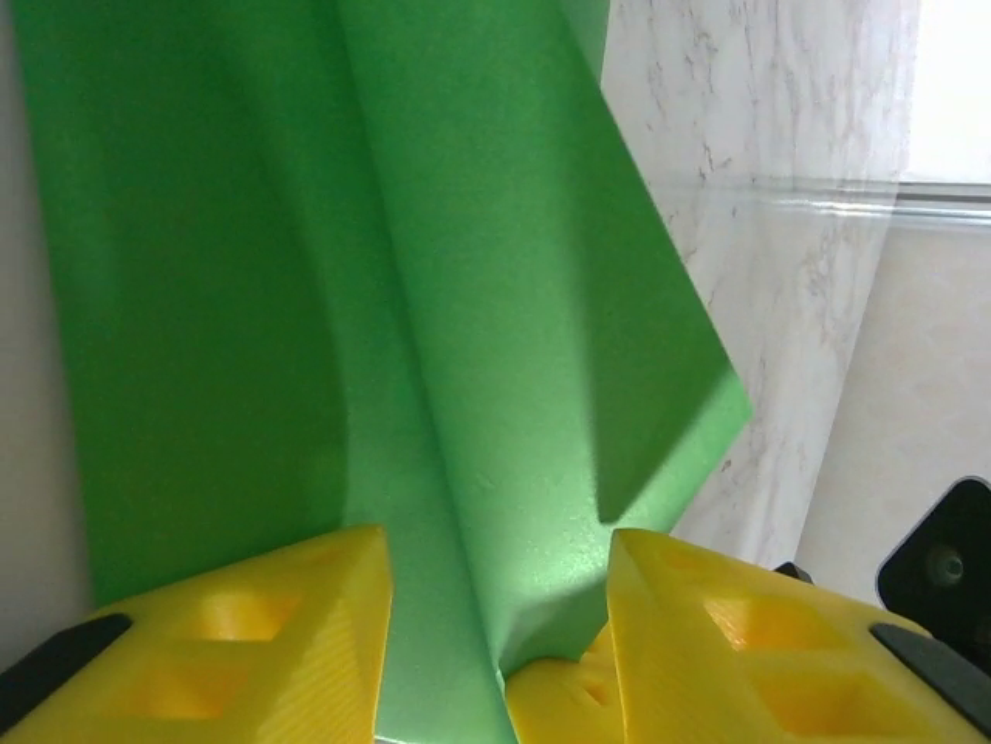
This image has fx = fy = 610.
Determine, in the wrist camera frame, whether the TCP must shift up or down to point straight at the paper at column 466, row 389. Reply in plain English.
Answer: In the wrist camera image, pointing straight at the paper at column 466, row 389 requires the gripper to move up.
What's the camera depth reading for the paper at column 466, row 389 (centimetres)? Reply in plain English.
Answer: The paper at column 466, row 389 lies at roughly 10.6 centimetres from the camera.
Lateral offset, tool tip to the paper at column 466, row 389 (centimetres)? Reply in plain English.
Answer: The side-to-side move that centers the gripper on the paper at column 466, row 389 is 0.6 centimetres to the left.
